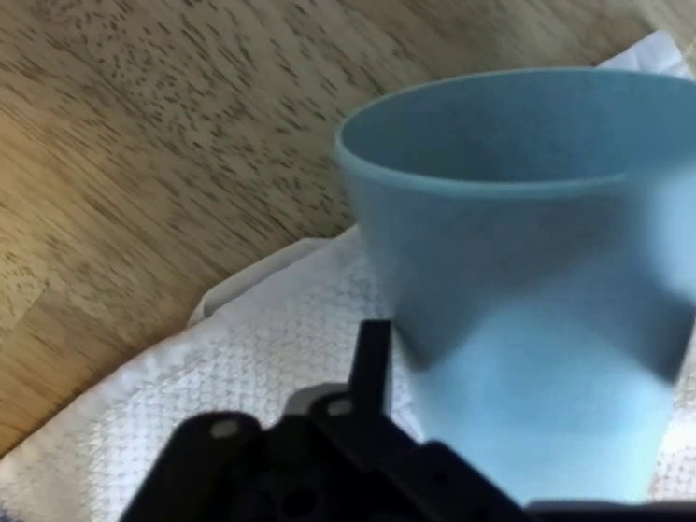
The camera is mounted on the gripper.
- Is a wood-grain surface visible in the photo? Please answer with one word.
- Yes
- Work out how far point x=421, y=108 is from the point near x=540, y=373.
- 8.1 centimeters
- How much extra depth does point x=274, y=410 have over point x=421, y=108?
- 5.3 centimeters
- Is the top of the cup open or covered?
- The top of the cup is open.
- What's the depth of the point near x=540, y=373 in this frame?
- 13.2 centimeters
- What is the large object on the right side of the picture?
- The large object on the right side is a blue cup.
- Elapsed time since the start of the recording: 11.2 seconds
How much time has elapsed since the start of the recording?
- The elapsed time since the start of the recording is 11.2 seconds.
